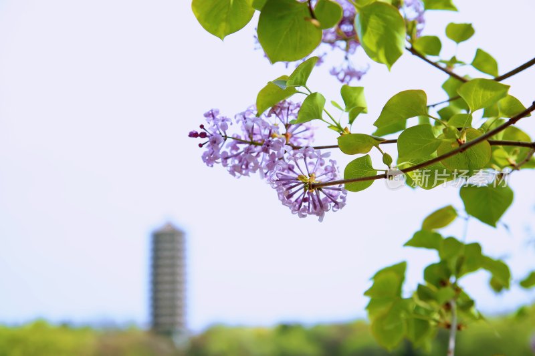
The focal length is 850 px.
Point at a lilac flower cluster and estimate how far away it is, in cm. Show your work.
Location: (273, 156)
Endpoints: (205, 116), (344, 198)
Size in the image = √((344 − 205)² + (198 − 116)²) = 161 px
Actual size ≈ 15.4 cm
Distance from the camera = focal length × actual size ÷ size in the image = 850 × 15.4 ÷ 161 = 81.3 cm
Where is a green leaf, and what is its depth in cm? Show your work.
Location: (482, 93)
Endpoints: (459, 95), (508, 89)
Size in the image = √((508 − 459)² + (95 − 89)²) = 49 px
Actual size ≈ 4.3 cm
Distance from the camera = focal length × actual size ÷ size in the image = 850 × 4.3 ÷ 49 = 74.6 cm
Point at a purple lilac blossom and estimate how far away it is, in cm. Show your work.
Location: (302, 182)
Endpoints: (285, 163), (337, 210)
Size in the image = √((337 − 285)² + (210 − 163)²) = 70 px
Actual size ≈ 6.2 cm
Distance from the camera = focal length × actual size ÷ size in the image = 850 × 6.2 ÷ 70 = 75.3 cm
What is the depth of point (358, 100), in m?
0.892
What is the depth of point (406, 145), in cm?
76.0
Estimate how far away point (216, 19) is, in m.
0.713
